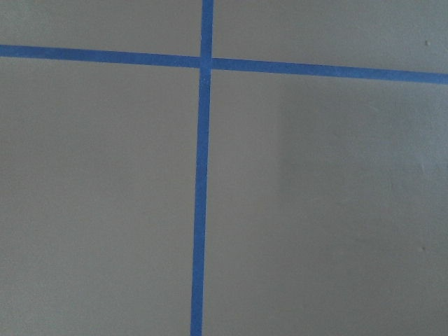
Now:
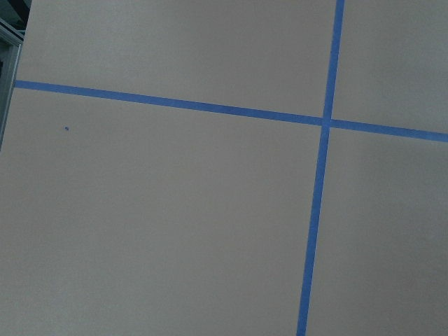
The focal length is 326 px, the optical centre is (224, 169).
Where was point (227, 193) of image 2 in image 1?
[76, 174]
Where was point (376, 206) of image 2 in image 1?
[278, 170]
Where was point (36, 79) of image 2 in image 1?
out of view
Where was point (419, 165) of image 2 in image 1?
[327, 111]
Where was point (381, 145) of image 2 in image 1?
[279, 89]
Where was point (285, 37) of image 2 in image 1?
out of view
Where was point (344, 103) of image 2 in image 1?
[227, 34]
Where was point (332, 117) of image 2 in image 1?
[213, 56]
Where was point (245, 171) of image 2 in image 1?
[99, 141]
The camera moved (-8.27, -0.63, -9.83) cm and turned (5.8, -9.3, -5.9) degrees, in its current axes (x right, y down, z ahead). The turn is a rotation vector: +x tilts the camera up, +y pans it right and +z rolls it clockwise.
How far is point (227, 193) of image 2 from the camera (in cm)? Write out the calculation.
Match in image 1: (76, 174)
Lens distortion: small
With the camera's turn undone = (76, 174) rotated by (-5.8, 9.3, 5.9) degrees = (134, 194)
Parallax in x = 134 − 227 = -93 px
Pixels from centre = 134 − 224 = -90 px
Depth = (focal length × move right − pixels from centre × move ahead) / parallax = (326 × (-8.27) − (-90) × (-9.83)) / (-93) = (-2696.02 − 884.7) / (-93) = -3580.72 / (-93) = 38.5 cm
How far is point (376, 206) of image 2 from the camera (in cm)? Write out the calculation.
Match in image 1: (278, 170)
Lens distortion: small
With the camera's turn undone = (278, 170) rotated by (-5.8, 9.3, 5.9) degrees = (333, 213)
Parallax in x = 333 − 376 = -43 px
Pixels from centre = 333 − 224 = 109 px
Depth = (focal length × move right − pixels from centre × move ahead) / parallax = (326 × (-8.27) − 109 × (-9.83)) / (-43) = (-2696.02 − (-1071.47)) / (-43) = -1624.55 / (-43) = 37.8 cm
